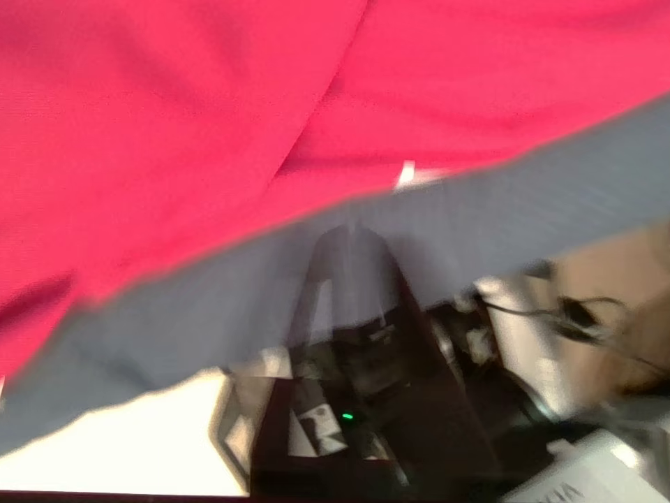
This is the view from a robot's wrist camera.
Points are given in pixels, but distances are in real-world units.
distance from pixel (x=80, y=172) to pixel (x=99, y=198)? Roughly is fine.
approx. 1 cm
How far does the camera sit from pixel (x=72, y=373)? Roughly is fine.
approx. 21 cm
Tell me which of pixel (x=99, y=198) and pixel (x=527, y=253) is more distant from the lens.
pixel (x=527, y=253)
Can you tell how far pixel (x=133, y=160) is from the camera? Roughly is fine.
approx. 15 cm
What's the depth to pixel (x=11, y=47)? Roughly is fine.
approx. 14 cm
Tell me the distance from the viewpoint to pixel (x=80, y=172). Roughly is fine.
approx. 15 cm
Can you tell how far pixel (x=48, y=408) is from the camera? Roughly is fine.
approx. 22 cm
